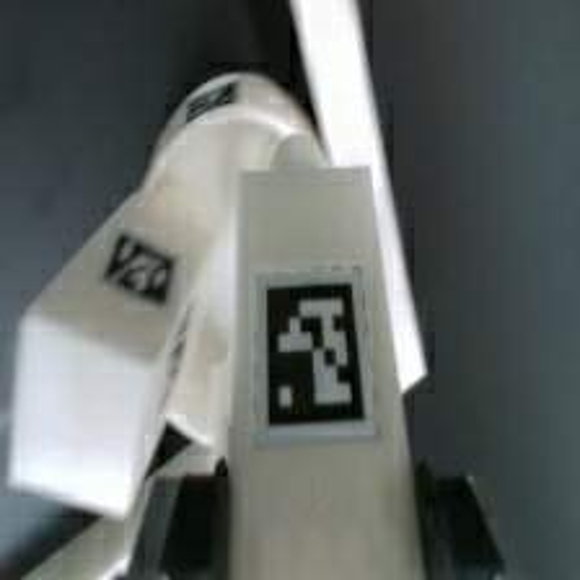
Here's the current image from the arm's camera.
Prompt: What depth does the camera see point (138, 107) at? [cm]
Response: 18.7 cm

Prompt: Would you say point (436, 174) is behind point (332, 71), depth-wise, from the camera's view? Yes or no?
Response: Yes

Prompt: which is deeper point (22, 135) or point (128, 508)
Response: Point (22, 135)

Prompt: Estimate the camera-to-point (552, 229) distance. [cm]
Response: 22.7 cm

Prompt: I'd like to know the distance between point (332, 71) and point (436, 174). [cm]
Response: 7.8 cm

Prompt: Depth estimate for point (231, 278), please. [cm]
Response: 20.5 cm

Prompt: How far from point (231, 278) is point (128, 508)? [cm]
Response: 8.7 cm

